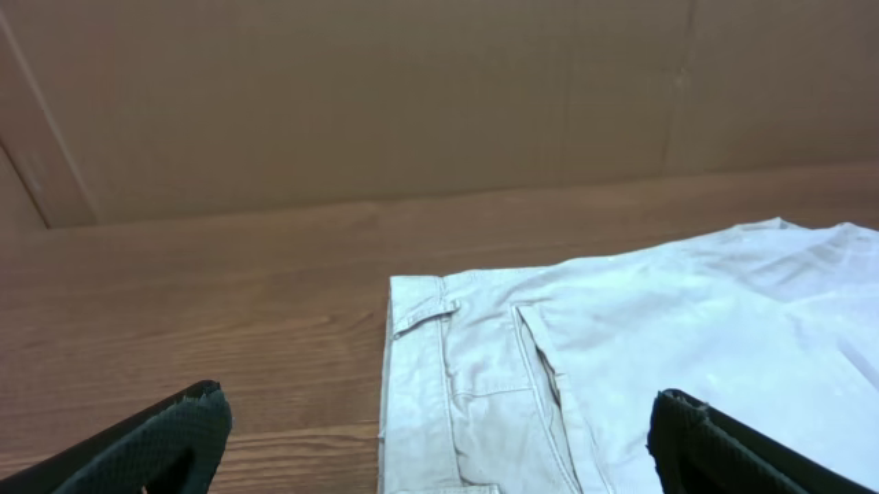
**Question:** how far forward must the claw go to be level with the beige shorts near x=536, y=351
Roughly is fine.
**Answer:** 7 inches.

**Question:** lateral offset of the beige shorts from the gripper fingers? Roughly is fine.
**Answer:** 3 inches right.

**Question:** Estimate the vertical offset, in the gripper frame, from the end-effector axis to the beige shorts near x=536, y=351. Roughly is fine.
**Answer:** 6 inches down.

